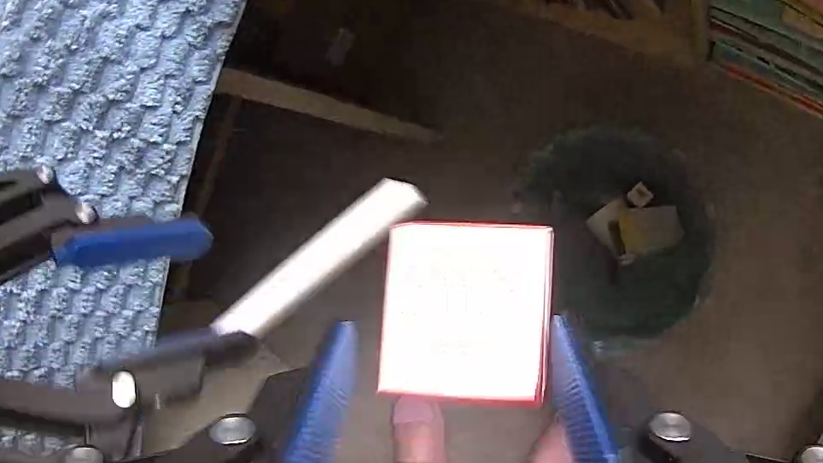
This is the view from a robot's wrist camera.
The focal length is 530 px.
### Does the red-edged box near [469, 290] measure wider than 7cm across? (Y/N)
N

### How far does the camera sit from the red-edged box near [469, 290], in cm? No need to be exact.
about 10cm

